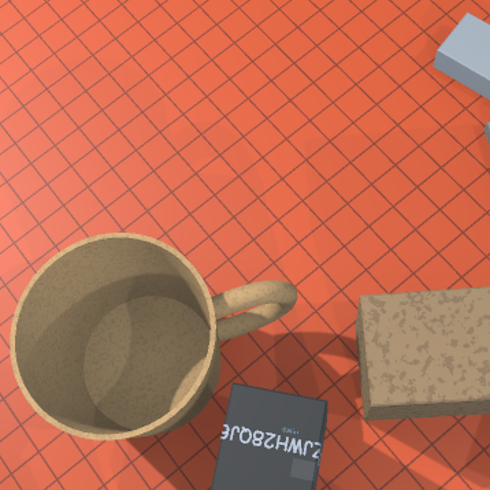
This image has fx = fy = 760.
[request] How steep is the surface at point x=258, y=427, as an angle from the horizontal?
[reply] 0 degrees
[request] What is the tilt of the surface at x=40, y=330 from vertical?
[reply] 6 degrees
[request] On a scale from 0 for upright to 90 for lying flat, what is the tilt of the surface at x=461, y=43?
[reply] 90 degrees
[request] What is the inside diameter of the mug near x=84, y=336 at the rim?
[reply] 8.2 cm
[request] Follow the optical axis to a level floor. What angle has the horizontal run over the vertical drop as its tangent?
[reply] 19 degrees
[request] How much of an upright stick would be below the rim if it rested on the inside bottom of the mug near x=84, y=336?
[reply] 7.1 cm
